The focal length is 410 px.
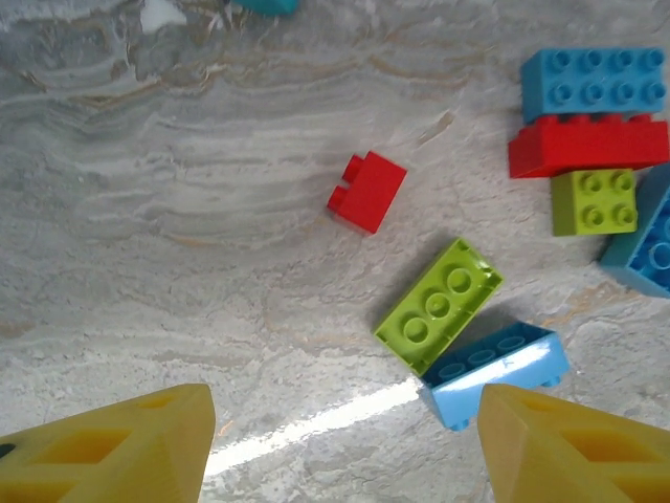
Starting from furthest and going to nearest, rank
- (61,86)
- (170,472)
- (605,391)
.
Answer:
(605,391)
(61,86)
(170,472)

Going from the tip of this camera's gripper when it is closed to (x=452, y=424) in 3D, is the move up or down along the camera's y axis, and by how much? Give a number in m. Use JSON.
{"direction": "down", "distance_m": 0.041}

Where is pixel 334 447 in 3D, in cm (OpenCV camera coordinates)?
(-0.3, 9.8, 20.5)

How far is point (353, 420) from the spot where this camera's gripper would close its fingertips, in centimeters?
12.4

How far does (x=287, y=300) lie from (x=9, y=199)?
140 millimetres

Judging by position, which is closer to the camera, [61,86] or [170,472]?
[170,472]

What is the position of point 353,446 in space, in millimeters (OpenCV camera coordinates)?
(7, 98, 206)

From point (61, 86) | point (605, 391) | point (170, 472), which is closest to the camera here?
point (170, 472)

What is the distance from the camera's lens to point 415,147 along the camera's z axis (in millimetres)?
210

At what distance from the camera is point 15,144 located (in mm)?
193

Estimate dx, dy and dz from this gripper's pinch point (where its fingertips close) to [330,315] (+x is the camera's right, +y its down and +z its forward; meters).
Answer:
(-0.006, -0.003, 0.113)

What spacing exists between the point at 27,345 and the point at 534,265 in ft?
0.834

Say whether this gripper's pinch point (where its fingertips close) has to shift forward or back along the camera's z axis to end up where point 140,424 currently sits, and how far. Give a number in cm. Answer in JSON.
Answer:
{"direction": "back", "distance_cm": 2.2}

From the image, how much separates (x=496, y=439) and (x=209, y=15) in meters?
0.218

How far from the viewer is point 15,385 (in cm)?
19.2

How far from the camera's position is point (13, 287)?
0.631ft

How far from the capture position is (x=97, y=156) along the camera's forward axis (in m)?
0.196

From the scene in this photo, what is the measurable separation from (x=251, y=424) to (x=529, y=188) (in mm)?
187

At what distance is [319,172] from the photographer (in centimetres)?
20.6

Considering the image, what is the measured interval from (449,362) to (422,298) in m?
0.036

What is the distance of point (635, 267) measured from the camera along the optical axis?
0.205 meters

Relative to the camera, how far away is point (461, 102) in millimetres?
213

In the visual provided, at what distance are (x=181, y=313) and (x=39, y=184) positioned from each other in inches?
3.59

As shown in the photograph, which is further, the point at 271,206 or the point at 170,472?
the point at 271,206

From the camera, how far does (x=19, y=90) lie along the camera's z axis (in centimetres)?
19.3

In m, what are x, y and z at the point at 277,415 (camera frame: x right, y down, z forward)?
(-0.031, 0.081, 0.203)
